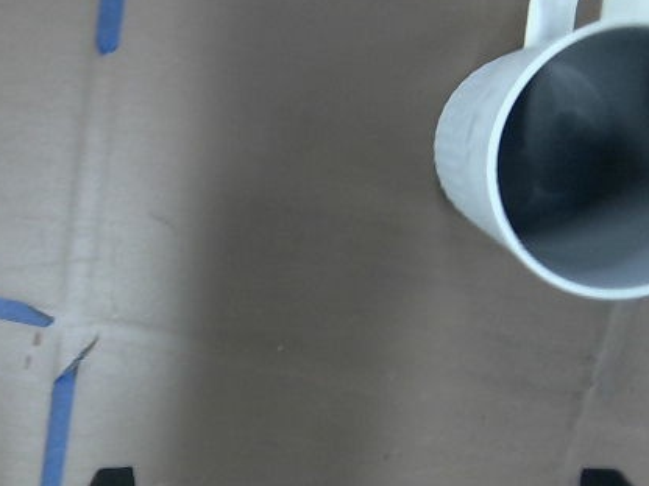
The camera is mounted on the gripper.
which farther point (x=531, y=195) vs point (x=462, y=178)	point (x=531, y=195)
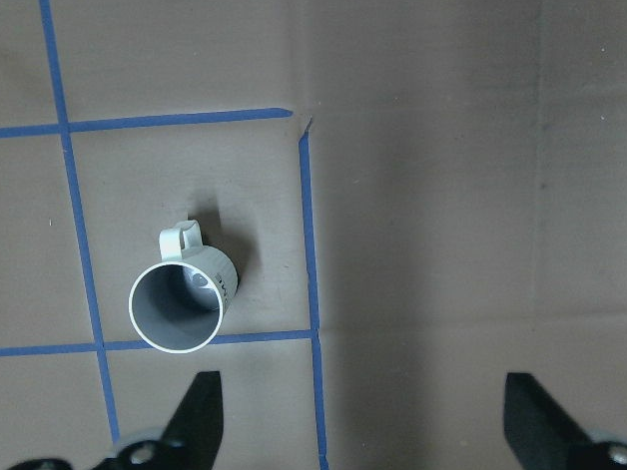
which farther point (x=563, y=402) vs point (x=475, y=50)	point (x=563, y=402)
